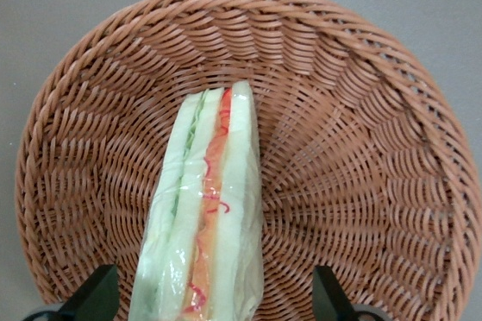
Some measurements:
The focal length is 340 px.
Prompt: For a straight-on approach to the basket seen at column 370, row 150, what lateral and vertical repositioning does the gripper need first? Answer in a sentence.
Response: Depth aside, aligning with the basket seen at column 370, row 150 needs a move of 98mm to the right and 50mm up.

Prompt: Find the sandwich and give the pixel.
Response: column 202, row 236

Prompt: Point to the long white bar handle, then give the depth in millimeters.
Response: This image doesn't seem to have a long white bar handle in it.

